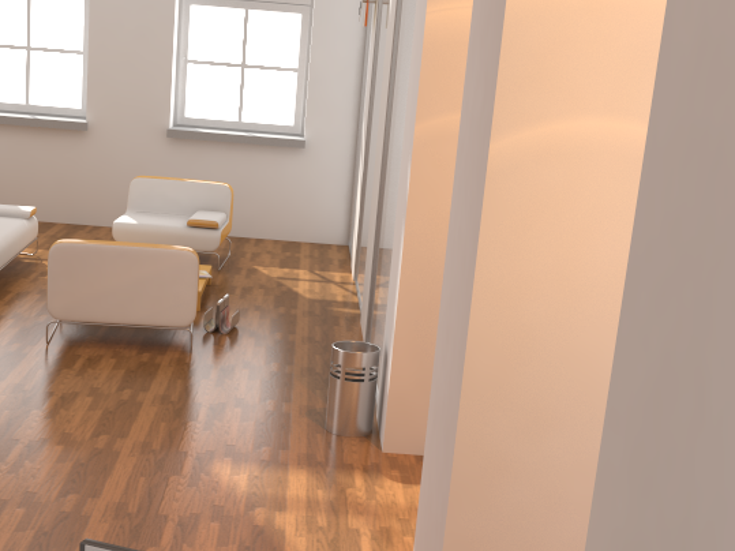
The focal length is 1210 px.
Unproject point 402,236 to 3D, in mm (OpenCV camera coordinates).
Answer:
(168, -183, 5847)

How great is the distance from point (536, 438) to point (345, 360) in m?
2.65

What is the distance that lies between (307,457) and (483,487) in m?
2.36

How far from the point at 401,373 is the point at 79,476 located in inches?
64.3

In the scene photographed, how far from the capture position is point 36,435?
5.76 metres

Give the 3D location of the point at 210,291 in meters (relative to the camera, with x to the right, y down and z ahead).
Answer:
(-1.22, 0.12, 9.39)

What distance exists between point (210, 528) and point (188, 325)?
2751 millimetres

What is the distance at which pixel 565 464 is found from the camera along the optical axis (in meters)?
3.56

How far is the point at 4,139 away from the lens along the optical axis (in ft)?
38.5

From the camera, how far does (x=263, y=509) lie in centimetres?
511

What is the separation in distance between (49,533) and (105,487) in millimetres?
554

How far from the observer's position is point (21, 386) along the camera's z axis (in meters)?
6.52

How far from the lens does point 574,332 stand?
3483 mm

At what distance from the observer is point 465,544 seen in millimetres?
3594

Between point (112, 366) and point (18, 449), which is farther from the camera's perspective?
point (112, 366)

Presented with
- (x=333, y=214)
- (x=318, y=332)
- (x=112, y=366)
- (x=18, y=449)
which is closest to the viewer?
(x=18, y=449)

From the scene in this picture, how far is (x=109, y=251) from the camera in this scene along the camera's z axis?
731 cm

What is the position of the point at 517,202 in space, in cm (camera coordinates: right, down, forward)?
(42, -20, 340)

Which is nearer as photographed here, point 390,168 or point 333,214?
point 390,168

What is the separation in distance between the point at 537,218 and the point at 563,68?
409 millimetres

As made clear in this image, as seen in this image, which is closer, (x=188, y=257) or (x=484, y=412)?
(x=484, y=412)

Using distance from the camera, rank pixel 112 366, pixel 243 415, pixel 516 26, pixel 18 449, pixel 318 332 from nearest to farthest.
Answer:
pixel 516 26 < pixel 18 449 < pixel 243 415 < pixel 112 366 < pixel 318 332

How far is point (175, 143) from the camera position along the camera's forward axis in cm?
1181
